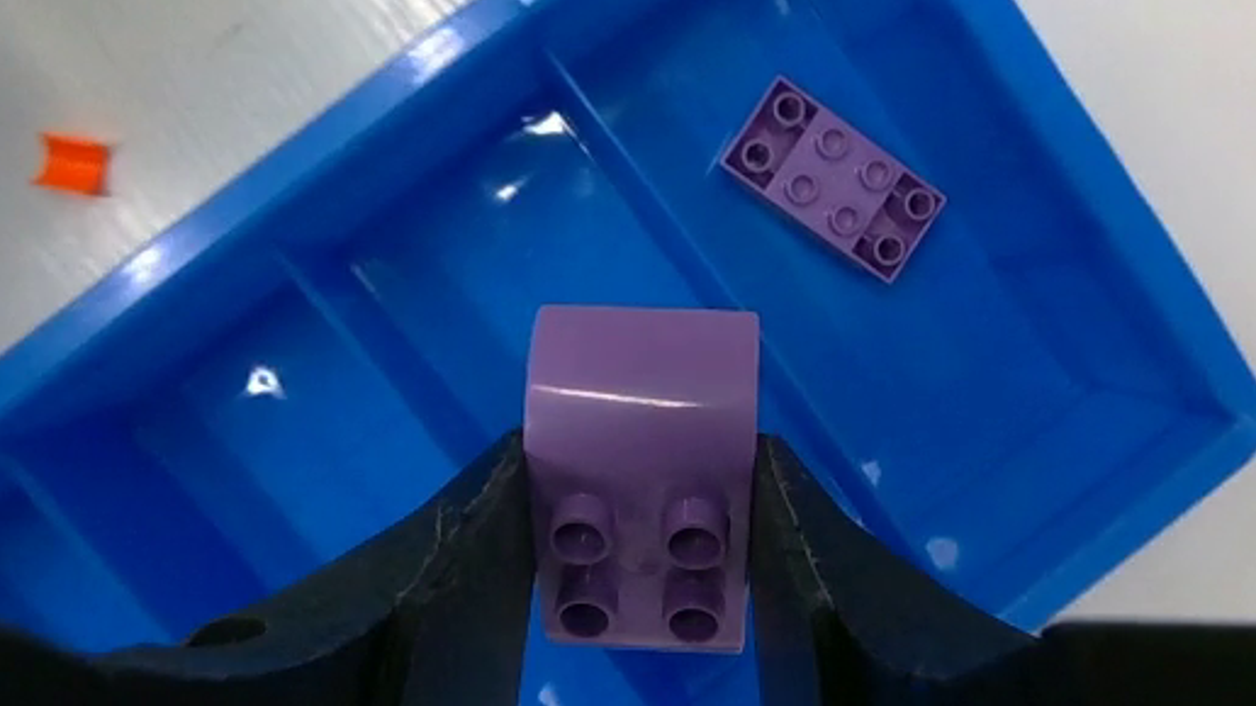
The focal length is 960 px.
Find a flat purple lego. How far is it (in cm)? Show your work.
Position in the image: (833, 181)
Edges: (749, 119), (918, 243)
Span in the image = sqrt((918 - 749)^2 + (243 - 119)^2) = 210 px
Real span ≈ 6.3 cm
Distance from the camera = focal length * real span / span in the image = 960 * 6.3 / 210 = 28.8 cm
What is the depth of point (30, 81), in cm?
27.8
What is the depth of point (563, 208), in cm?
29.3
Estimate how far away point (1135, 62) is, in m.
0.31
